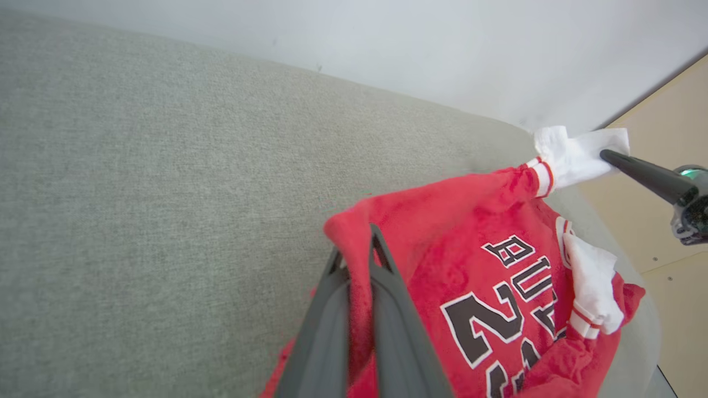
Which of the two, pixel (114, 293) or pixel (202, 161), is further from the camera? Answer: pixel (202, 161)
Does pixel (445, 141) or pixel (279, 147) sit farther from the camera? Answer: pixel (445, 141)
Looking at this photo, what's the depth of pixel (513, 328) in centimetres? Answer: 18.7
